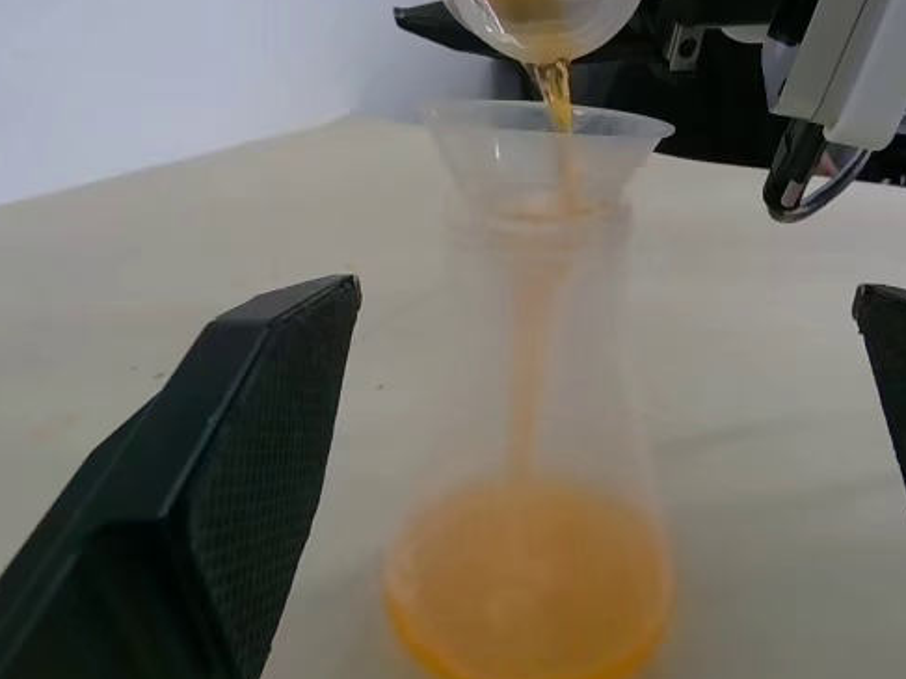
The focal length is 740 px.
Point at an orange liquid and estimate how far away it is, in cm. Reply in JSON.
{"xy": [551, 633], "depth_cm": 22.1}
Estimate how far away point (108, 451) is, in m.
0.060
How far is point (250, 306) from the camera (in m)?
0.081
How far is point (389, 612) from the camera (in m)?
0.225
